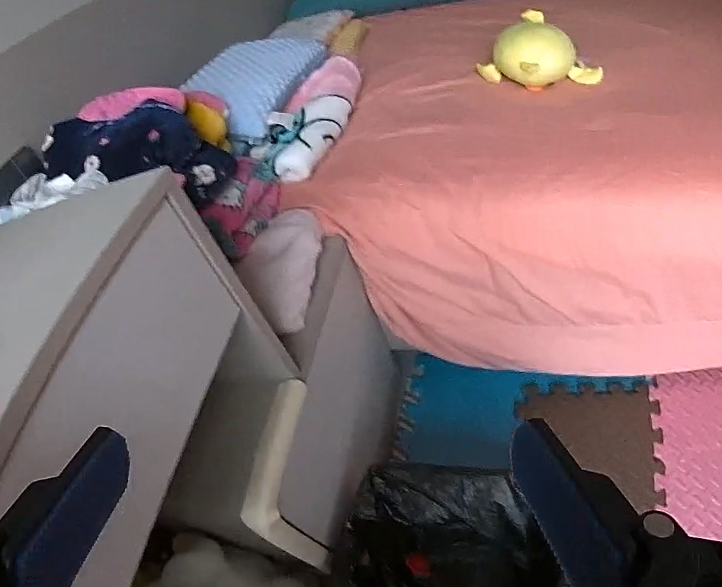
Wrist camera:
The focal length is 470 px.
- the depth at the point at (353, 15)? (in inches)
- 62 in.
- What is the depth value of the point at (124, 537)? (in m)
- 0.30 m.
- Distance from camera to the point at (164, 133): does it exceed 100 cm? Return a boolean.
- False
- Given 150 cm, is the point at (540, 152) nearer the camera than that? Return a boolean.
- True
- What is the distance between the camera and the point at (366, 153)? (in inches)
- 33 in.
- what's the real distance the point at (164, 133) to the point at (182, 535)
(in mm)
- 611 mm.
